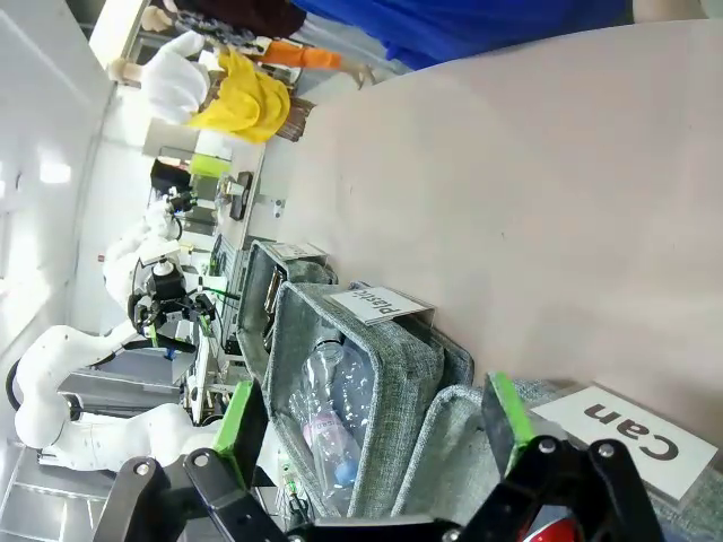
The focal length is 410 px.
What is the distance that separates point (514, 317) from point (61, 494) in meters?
3.84

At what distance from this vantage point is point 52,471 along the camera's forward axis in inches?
100.63

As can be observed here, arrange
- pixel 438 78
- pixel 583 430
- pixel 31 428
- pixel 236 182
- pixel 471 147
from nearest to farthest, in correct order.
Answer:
pixel 583 430 → pixel 471 147 → pixel 438 78 → pixel 31 428 → pixel 236 182

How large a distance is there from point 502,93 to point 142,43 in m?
5.83

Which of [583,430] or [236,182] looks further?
[236,182]

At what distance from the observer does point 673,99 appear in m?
0.21

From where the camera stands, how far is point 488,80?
0.40m

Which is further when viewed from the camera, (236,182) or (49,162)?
(49,162)

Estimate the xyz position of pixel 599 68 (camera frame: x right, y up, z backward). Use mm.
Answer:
(200, 178, -273)

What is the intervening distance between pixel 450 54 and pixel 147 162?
5.69 m

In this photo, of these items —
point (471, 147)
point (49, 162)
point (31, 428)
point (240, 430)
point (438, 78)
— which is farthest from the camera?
point (49, 162)

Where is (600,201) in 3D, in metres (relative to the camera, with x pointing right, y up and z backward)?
(0.181, 0.059, -0.272)

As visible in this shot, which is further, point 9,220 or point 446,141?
point 9,220

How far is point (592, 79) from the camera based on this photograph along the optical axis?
0.918 ft

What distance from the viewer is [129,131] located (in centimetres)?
475.3

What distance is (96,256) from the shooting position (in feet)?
16.19

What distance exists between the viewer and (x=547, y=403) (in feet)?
0.75

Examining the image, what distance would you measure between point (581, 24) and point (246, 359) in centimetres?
74.9

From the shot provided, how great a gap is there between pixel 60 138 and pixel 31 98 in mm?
1073

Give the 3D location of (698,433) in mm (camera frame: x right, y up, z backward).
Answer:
(207, -95, -177)

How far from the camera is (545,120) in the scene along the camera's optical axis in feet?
1.07

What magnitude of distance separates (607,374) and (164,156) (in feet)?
19.45

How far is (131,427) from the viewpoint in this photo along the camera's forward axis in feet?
2.55
